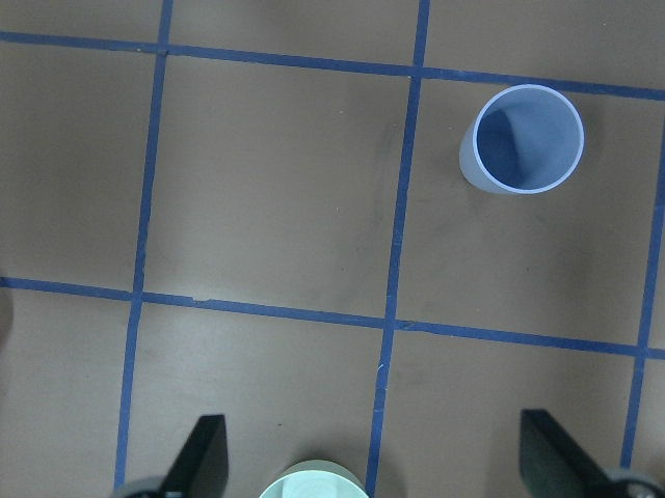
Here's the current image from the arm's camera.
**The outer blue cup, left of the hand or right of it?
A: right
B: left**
A

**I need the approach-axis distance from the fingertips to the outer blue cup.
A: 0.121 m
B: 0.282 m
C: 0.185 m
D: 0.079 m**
B

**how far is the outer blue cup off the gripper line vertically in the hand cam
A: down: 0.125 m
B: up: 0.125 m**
B

